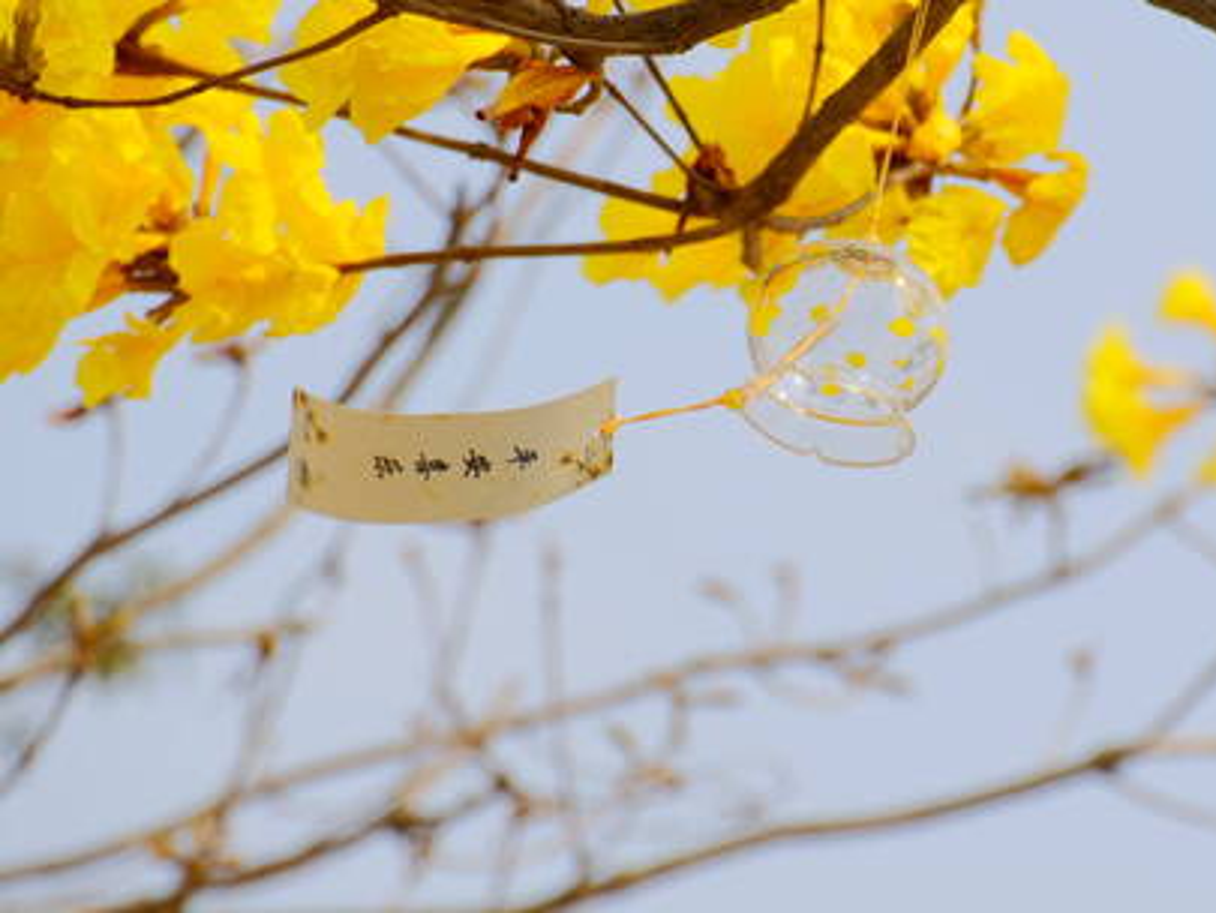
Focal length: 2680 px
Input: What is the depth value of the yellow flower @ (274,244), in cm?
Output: Looks like 99.1 cm.
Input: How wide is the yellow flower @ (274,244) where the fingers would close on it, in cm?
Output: I'd put it at 5.9 cm.
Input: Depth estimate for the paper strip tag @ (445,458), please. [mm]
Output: Depth: 1000 mm.
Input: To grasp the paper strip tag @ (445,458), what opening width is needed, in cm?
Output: I'd estimate 3.9 cm.
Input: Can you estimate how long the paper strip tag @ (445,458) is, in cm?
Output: Probably 12.1 cm.
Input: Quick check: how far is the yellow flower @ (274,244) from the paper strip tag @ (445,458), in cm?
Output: Straight line: 10.1 cm.
